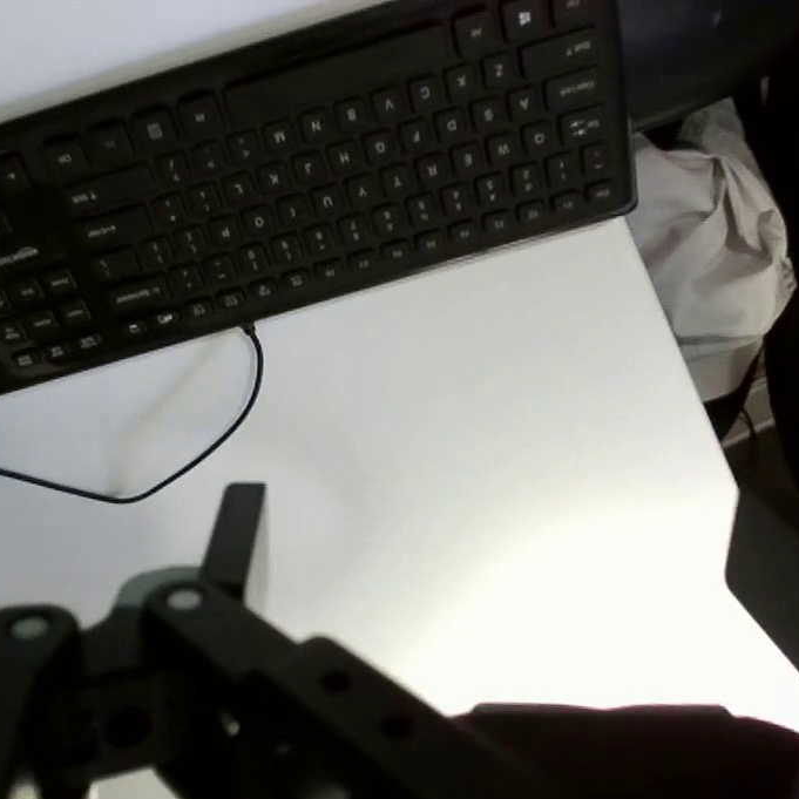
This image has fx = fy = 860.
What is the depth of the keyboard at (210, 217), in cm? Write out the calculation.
Real size ≈ 13.5 cm
Endpoints: (168, 71), (242, 324)
Size in pixels = √((242 - 168)² + (324 - 71)²) = 264 px
Depth = focal length × real size / size in pixels = 860 × 13.5 / 264 = 44.0 cm
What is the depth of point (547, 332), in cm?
52.8
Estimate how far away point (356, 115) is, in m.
0.43
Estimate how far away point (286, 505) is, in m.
0.59
